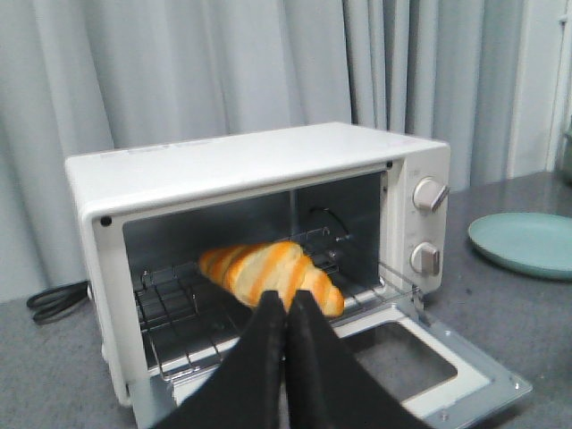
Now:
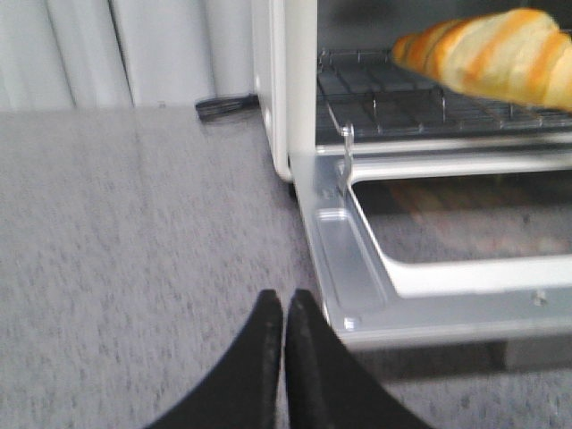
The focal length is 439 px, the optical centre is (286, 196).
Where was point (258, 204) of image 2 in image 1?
[105, 423]
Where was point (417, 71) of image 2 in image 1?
[219, 283]
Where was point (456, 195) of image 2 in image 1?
hidden
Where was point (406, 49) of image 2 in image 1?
[207, 267]
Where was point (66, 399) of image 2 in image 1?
out of view
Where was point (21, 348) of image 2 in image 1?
out of view
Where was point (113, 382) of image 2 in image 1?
out of view
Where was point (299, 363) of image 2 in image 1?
on the gripper
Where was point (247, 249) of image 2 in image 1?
out of view
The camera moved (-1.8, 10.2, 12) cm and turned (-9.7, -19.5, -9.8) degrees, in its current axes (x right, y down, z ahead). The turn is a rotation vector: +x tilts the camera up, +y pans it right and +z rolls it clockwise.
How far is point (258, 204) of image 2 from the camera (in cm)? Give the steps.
Match in image 1: (105, 423)
Lens distortion: small
With the camera's turn undone = (105, 423) rotated by (9.7, 19.5, 9.8) degrees = (245, 304)
Disparity in y = 304 - 204 = 100 px
Pixels from centre = 304 - 196 = 108 px
Depth = (focal length × move down - pixels from centre × move ahead) / disparity = (439 × 10.2 - 108 × 12) / 100 = (4477.8 - 1296) / 100 = 3181.8 / 100 = 31.8 cm
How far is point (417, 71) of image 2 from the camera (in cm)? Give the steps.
Match in image 1: (219, 283)
Lens distortion: small
With the camera's turn undone = (219, 283) rotated by (9.7, 19.5, 9.8) degrees = (362, 208)
Disparity in y = 208 - 71 = 137 px
Pixels from centre = 208 - 196 = 12 px
Depth = (focal length × move down - pixels from centre × move ahead) / disparity = (439 × 10.2 - 12 × 12) / 137 = (4477.8 - 144) / 137 = 4333.8 / 137 = 31.6 cm
